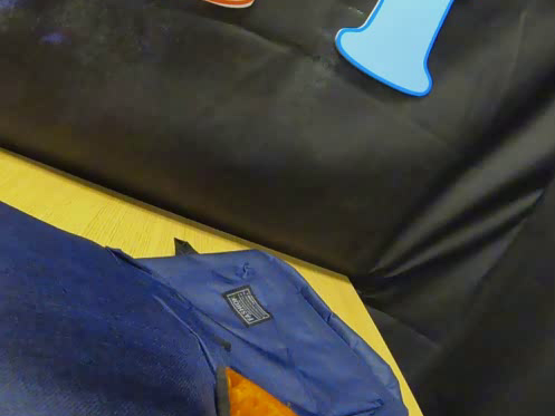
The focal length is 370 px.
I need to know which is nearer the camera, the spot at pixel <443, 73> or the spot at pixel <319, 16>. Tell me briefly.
That's the spot at pixel <319, 16>.
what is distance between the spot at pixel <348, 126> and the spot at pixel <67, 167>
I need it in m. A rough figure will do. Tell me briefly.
Straight line: 0.39 m.
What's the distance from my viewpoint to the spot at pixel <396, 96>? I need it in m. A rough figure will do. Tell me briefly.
I'd say 0.46 m.
